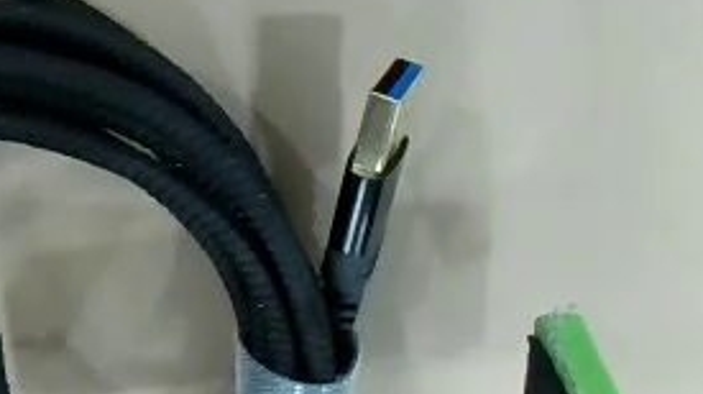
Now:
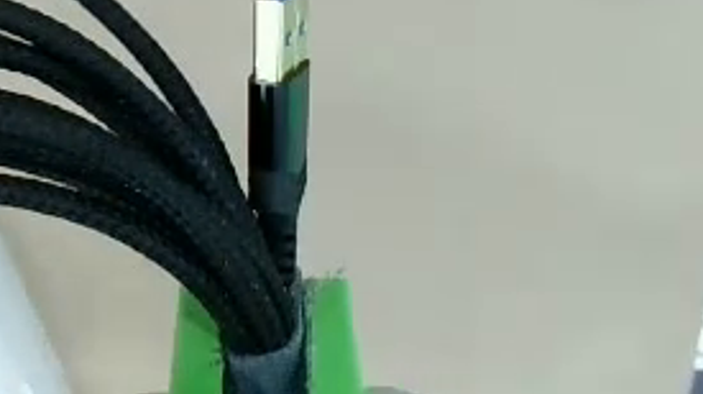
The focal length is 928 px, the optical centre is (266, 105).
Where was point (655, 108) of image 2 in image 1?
out of view
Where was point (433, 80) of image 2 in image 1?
out of view
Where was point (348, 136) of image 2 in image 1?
out of view
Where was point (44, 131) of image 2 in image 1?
moved
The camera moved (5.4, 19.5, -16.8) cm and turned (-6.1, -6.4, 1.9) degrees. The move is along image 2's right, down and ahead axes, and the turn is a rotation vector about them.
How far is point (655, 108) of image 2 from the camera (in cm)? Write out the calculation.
Match in image 1: out of view, so can't triangulate
Depth by eye: about 41.0 cm
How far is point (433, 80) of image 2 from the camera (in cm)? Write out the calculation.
Match in image 1: out of view, so can't triangulate
Depth by eye: about 40.3 cm
